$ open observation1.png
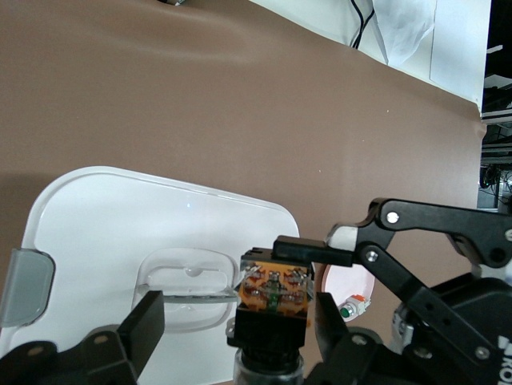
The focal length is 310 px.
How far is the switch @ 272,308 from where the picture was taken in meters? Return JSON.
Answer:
{"estimate_m": 0.134}
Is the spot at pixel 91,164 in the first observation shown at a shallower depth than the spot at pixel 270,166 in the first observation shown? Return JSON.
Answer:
{"estimate": true}
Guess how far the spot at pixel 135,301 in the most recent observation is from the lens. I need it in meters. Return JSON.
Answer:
{"estimate_m": 0.320}
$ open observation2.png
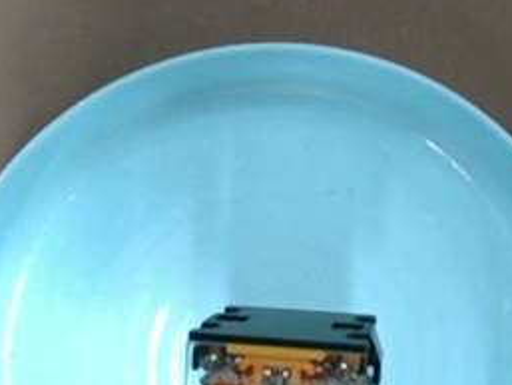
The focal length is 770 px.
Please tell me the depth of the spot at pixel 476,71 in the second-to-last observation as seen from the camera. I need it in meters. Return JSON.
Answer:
{"estimate_m": 1.102}
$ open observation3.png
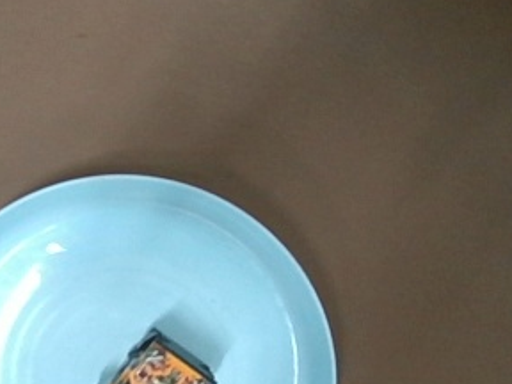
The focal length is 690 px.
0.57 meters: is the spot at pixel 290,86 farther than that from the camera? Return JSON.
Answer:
{"estimate": false}
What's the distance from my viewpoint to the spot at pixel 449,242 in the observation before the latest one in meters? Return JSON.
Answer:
{"estimate_m": 0.221}
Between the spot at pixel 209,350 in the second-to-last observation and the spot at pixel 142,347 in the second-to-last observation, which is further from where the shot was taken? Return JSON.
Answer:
{"estimate": "spot at pixel 142,347 in the second-to-last observation"}
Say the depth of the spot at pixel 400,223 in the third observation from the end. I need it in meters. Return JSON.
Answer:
{"estimate_m": 0.154}
